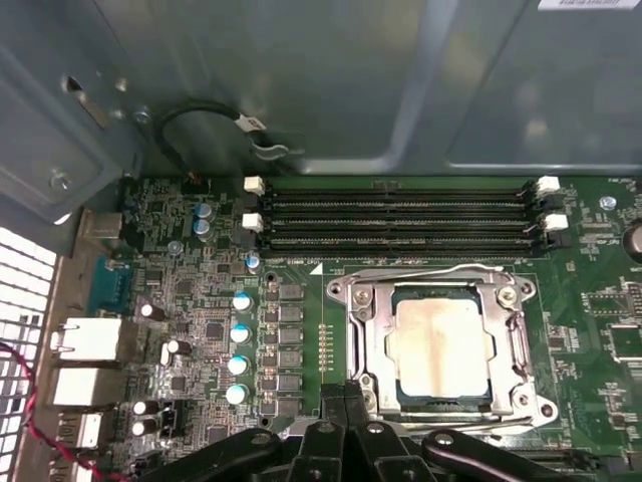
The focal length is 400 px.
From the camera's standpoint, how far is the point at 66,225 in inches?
6.63

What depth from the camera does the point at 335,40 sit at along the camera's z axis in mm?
136

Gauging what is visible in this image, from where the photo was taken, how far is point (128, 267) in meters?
0.20

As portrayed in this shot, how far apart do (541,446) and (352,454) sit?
109mm

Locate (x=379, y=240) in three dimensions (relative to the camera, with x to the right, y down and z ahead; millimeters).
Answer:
(31, -2, 203)

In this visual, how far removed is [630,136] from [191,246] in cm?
21.9

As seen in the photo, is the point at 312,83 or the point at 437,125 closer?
the point at 312,83

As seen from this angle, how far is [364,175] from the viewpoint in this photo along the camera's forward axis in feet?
0.71

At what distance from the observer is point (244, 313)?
0.627ft

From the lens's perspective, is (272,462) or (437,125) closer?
(272,462)

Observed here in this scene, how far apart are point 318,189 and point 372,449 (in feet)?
0.45

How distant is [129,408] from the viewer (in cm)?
17.8

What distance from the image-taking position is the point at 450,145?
193 millimetres

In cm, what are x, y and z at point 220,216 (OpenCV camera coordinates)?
(-5.2, -1.5, 20.9)

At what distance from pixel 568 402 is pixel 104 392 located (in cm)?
20.2

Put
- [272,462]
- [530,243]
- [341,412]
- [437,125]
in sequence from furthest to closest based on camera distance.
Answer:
[530,243]
[437,125]
[341,412]
[272,462]

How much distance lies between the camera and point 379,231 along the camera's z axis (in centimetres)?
20.3

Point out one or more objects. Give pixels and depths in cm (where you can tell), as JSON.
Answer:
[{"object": "cpu cover", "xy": [373, 336], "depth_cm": 18.3}, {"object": "thin wire lever", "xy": [433, 271]}, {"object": "grey case wall", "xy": [301, 80], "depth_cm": 15.5}]
